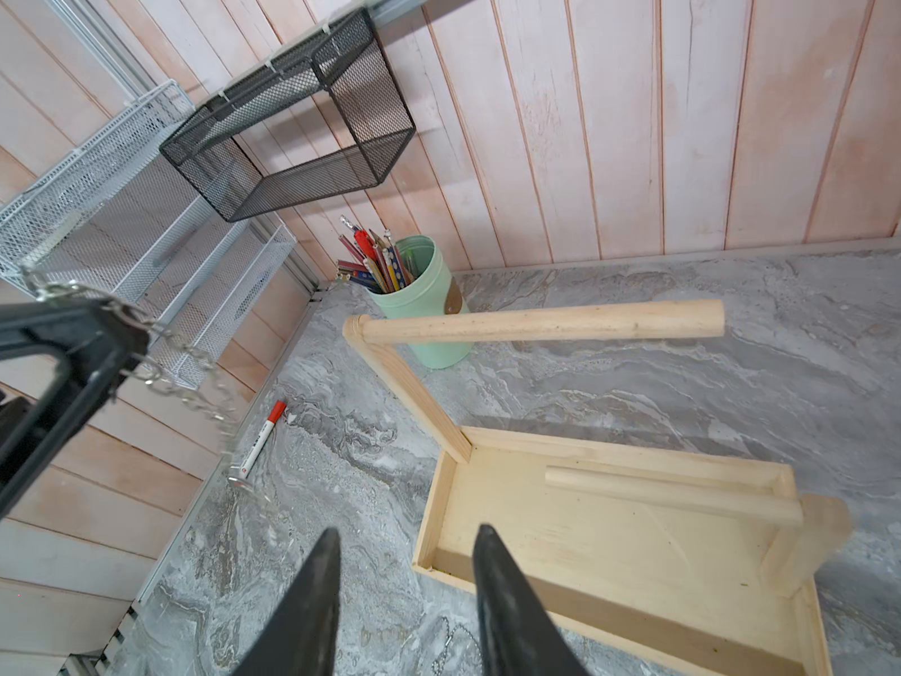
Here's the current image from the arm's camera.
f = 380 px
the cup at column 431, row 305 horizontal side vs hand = right
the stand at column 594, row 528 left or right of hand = right
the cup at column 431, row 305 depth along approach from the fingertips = 38.6 cm
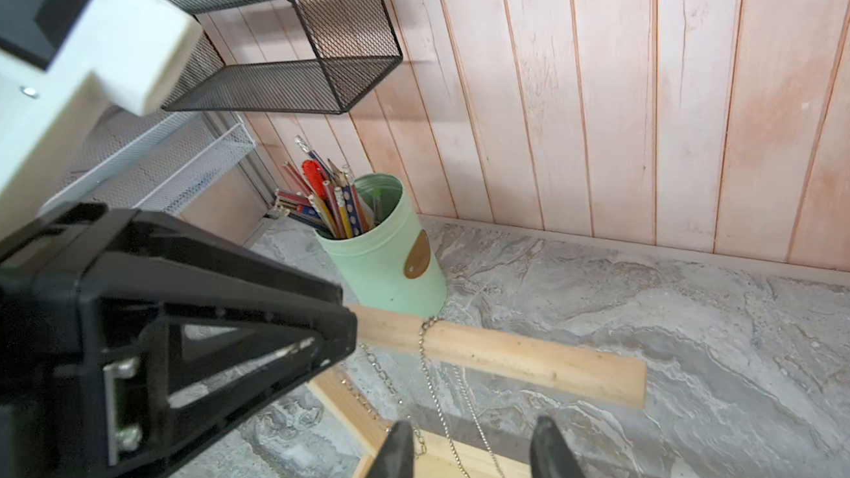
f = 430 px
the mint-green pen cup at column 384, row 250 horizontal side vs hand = left
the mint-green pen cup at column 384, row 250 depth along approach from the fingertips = 31.7 cm
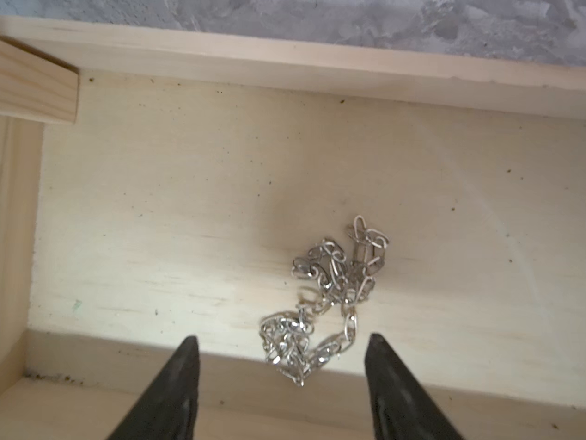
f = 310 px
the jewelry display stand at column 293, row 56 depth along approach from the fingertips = 4.8 cm
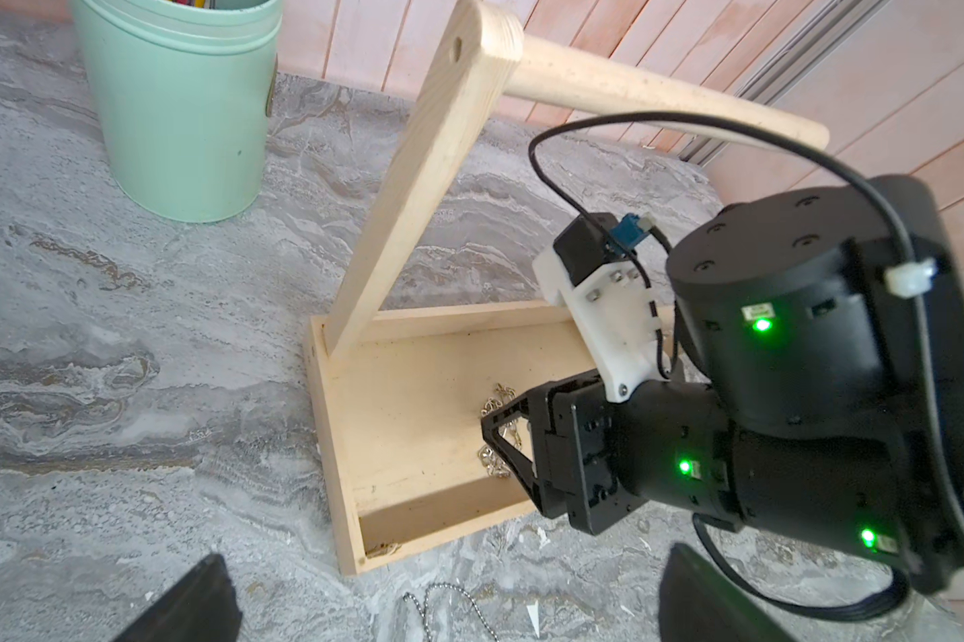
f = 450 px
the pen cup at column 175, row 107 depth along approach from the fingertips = 21.8 cm
